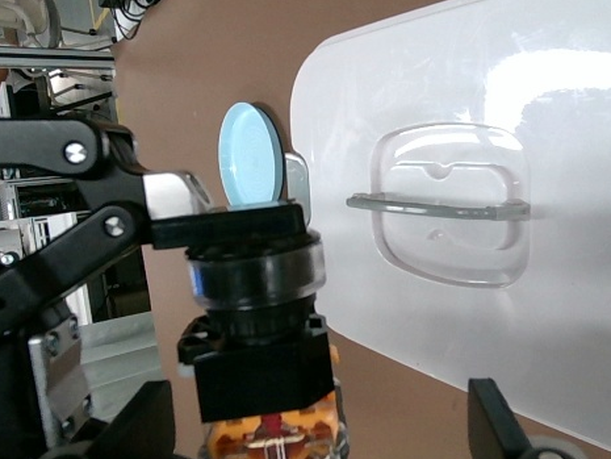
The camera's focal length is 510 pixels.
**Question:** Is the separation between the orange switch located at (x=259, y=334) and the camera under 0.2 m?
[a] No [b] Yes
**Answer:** b

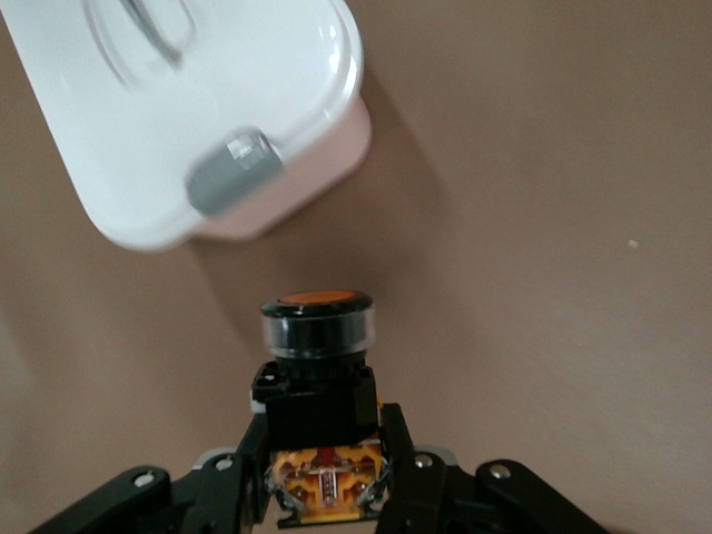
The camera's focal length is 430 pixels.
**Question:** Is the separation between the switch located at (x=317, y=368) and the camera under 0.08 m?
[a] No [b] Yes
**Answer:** a

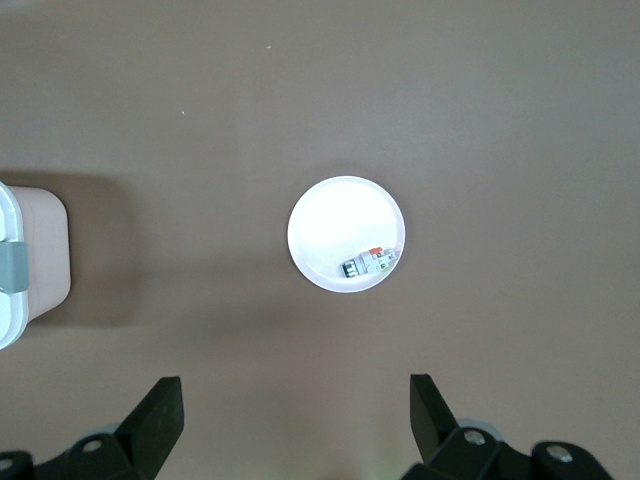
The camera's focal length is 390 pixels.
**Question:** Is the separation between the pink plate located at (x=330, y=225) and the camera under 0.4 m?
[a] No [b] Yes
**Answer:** a

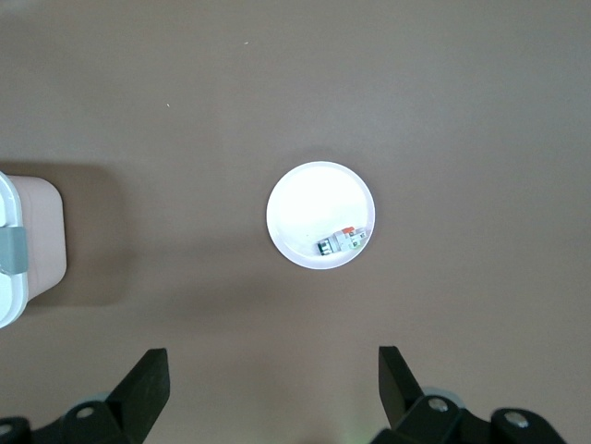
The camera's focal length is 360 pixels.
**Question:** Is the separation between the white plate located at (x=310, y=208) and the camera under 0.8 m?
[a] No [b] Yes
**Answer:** b

